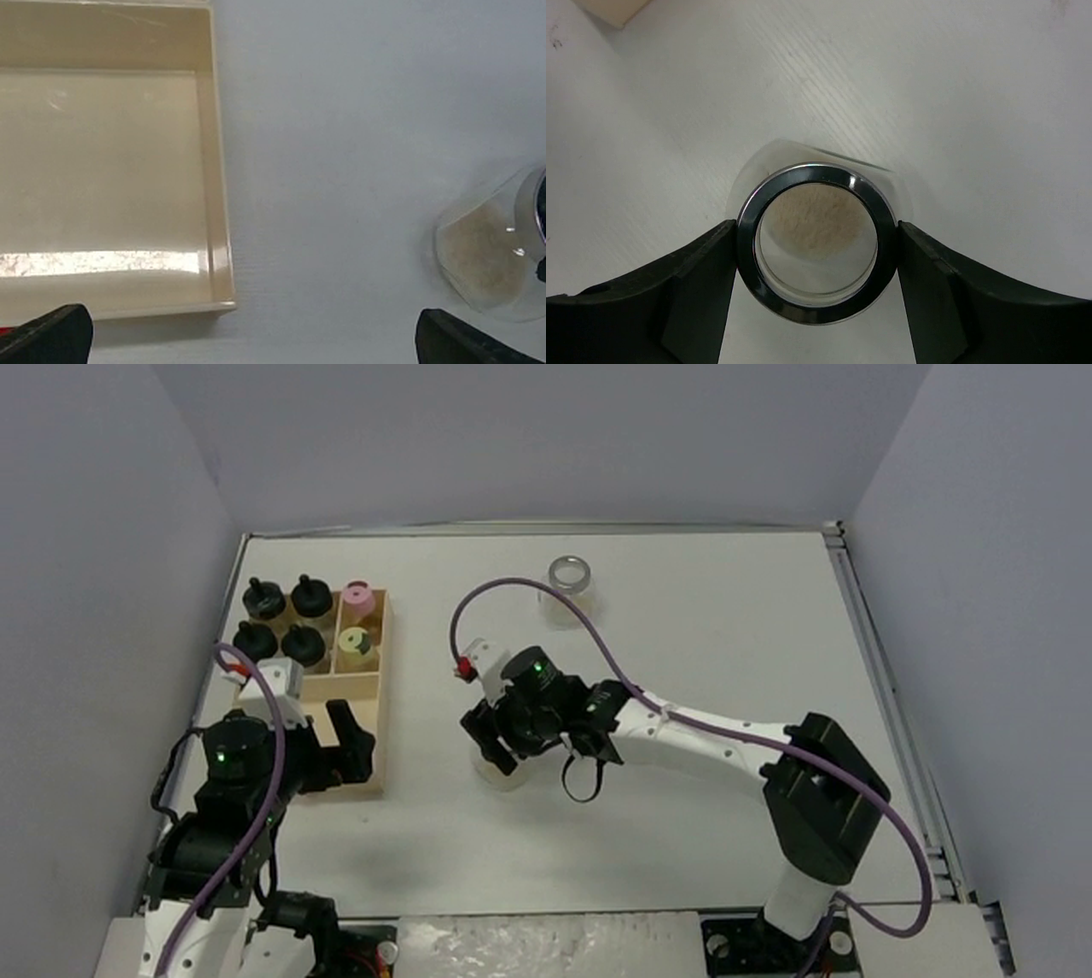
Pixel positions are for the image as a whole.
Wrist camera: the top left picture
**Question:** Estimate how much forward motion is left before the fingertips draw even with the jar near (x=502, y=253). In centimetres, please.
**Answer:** 11.9

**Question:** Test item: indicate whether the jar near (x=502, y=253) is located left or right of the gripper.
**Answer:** right

